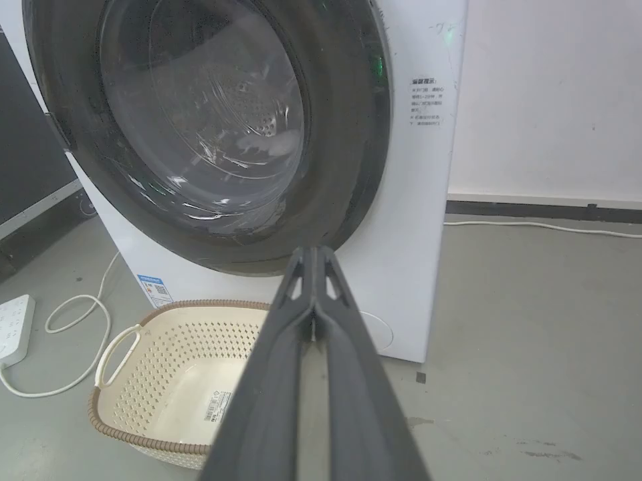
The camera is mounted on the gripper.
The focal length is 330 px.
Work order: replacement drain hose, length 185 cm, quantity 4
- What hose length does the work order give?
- The work order gives a hose length of 185 cm.
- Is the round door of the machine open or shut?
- Shut
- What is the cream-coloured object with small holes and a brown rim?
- A plastic laundry basket
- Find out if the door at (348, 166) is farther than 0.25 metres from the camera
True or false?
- True.
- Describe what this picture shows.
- A grey gripper points toward a white front-loading washing machine with a cream plastic basket on the grey floor in front of it.
